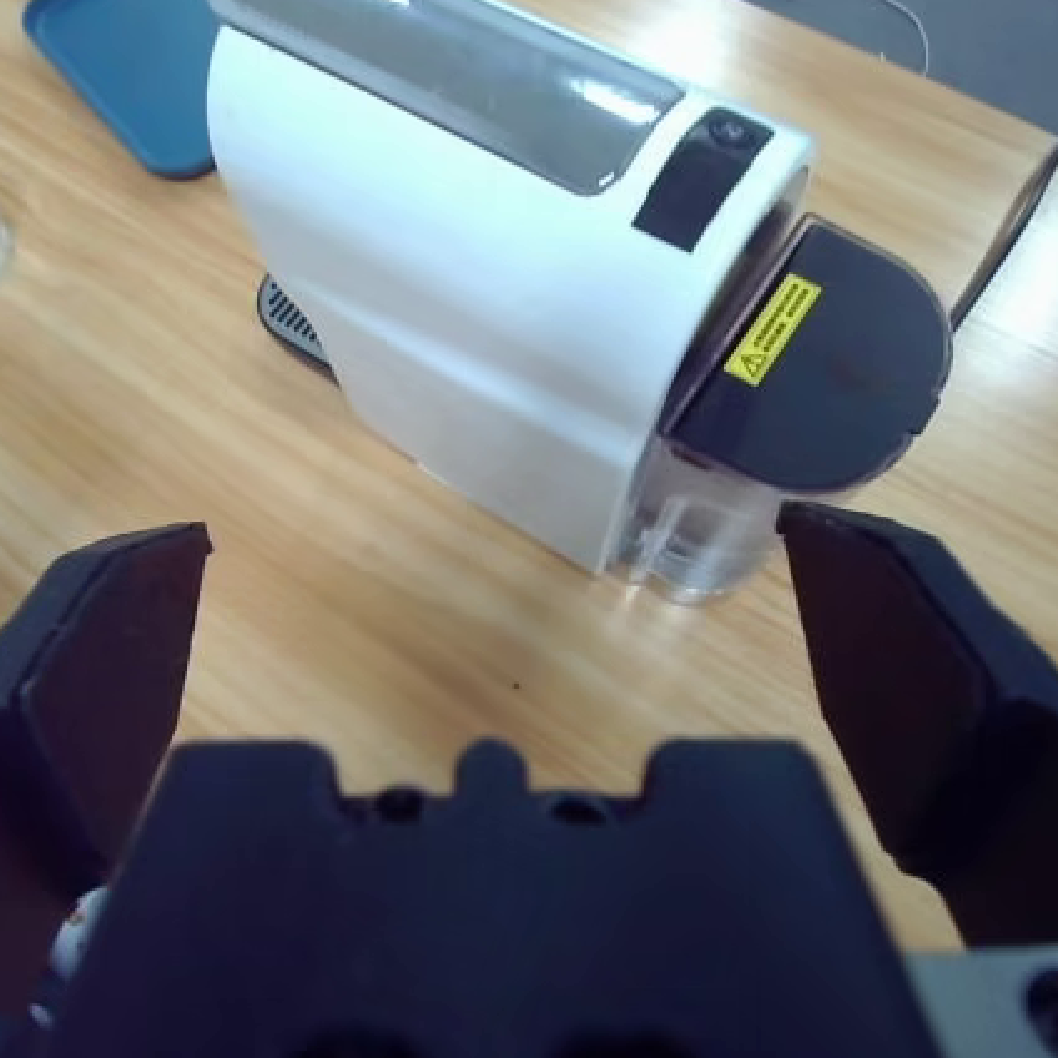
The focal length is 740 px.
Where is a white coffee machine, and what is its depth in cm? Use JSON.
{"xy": [530, 238], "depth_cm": 22.3}
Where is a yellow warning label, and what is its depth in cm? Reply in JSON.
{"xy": [797, 293], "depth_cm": 25.6}
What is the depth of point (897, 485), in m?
0.411
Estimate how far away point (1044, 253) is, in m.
0.449
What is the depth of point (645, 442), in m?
0.256
